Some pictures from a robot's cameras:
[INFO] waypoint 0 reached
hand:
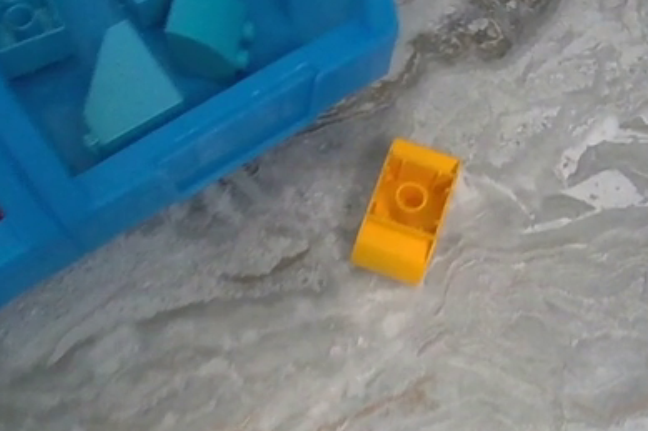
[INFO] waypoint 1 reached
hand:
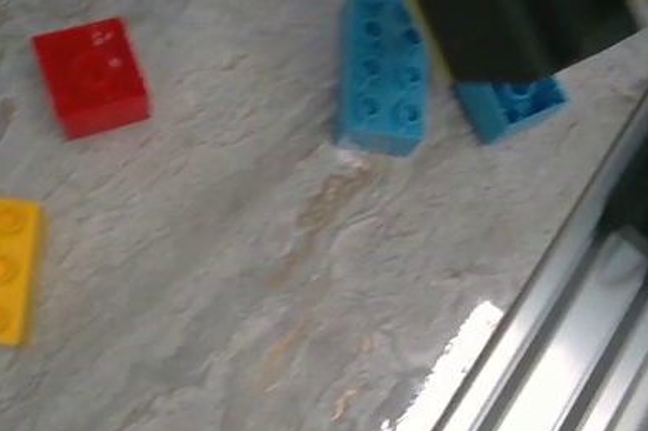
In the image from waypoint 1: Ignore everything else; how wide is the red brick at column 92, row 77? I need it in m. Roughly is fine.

0.03 m

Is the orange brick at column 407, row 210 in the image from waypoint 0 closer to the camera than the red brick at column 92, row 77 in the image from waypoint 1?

no

